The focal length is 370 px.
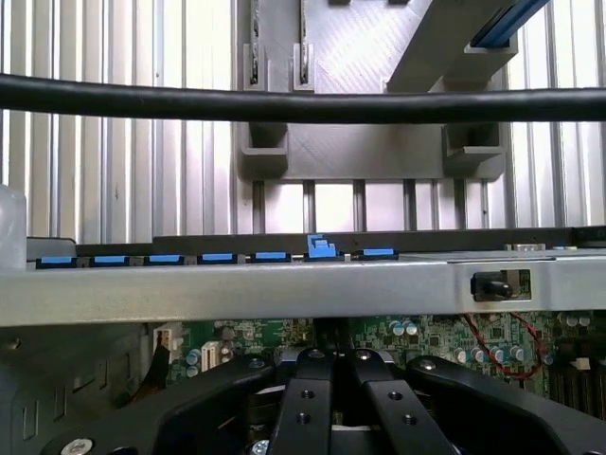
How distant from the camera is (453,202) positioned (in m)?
0.294

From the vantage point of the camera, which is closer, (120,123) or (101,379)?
(101,379)

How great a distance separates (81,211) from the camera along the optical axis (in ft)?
0.946

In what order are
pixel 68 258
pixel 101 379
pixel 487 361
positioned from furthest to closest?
pixel 487 361
pixel 101 379
pixel 68 258

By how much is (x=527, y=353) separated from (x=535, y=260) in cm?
18.6

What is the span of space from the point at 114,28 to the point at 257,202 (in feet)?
0.598

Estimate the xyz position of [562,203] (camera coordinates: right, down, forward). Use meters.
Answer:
(0.208, -0.023, 0.295)

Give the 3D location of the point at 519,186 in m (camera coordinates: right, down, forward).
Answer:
(0.173, -0.036, 0.295)

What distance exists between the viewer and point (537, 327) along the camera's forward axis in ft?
0.879

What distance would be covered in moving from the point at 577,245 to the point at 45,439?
1.105 ft

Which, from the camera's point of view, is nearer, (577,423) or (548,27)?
(577,423)

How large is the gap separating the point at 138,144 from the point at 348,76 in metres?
0.174

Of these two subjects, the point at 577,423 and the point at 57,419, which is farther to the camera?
the point at 57,419

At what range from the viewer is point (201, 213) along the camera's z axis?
0.290 metres

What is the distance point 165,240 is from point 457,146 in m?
0.230

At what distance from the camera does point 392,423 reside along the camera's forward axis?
3.01 inches

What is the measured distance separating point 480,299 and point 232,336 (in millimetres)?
190

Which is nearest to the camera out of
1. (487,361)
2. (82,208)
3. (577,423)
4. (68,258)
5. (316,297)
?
(577,423)

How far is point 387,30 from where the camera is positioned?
11.52 inches

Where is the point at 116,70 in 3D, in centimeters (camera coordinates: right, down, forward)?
(-14.8, -12.9, 29.5)

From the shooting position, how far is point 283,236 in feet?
0.907

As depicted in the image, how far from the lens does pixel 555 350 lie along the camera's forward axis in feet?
0.871

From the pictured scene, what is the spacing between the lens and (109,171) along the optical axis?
29.1 centimetres
